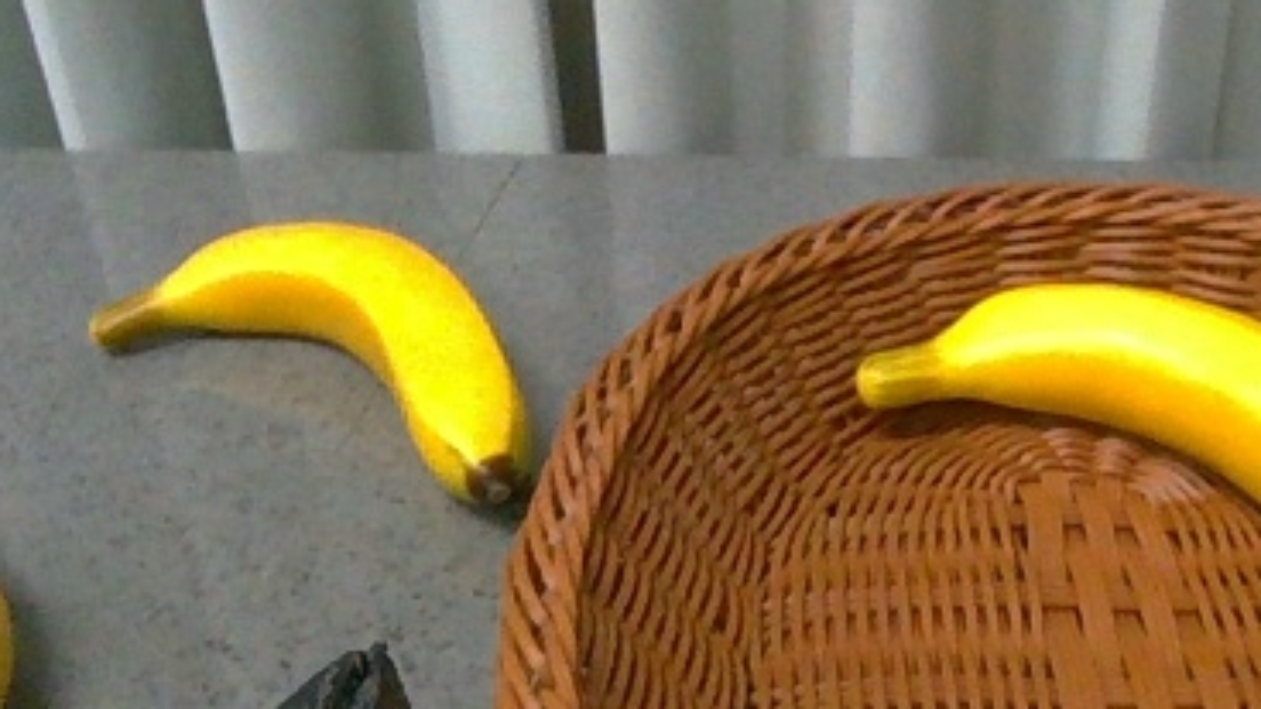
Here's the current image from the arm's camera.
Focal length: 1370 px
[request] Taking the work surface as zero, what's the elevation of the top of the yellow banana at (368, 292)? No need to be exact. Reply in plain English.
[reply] Its top is 4 cm up.
